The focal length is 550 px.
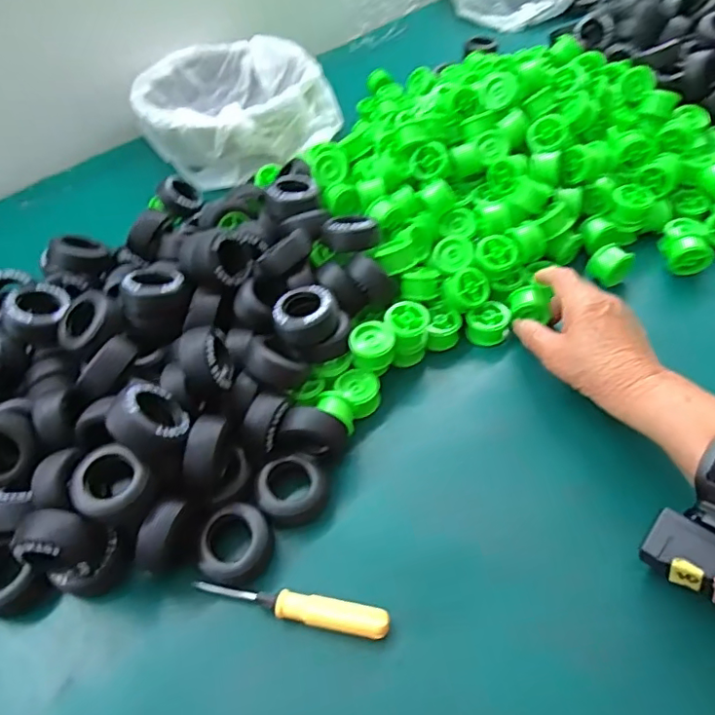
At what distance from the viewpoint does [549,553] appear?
1.117ft

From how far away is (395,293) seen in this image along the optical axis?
0.460m

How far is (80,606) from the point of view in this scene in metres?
0.359

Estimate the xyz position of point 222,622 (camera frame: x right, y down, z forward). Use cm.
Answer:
(-8.3, 16.4, 33.8)

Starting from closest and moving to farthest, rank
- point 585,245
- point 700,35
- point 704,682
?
point 704,682, point 585,245, point 700,35

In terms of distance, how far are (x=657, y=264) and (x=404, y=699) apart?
437 millimetres

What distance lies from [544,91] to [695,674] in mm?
512

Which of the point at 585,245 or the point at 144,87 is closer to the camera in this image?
the point at 585,245

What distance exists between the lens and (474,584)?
13.33 inches

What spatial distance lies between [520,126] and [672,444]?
1.092 feet

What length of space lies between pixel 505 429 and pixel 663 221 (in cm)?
28.1

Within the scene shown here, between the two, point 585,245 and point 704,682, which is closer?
point 704,682

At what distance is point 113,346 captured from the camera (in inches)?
15.27

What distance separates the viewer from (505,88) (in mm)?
537

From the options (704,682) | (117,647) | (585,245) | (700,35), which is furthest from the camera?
(700,35)

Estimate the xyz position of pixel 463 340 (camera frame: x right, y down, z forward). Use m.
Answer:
(0.092, -0.015, 0.473)

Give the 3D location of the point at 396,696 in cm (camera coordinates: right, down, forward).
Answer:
(2.2, 19.2, 31.0)

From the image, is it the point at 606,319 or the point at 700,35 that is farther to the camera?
the point at 700,35

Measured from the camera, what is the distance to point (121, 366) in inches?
15.38

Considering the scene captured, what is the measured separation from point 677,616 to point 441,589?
0.441ft

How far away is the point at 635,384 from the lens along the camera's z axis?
0.360 meters

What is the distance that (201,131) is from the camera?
23.57 inches

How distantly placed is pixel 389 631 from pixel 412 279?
266mm
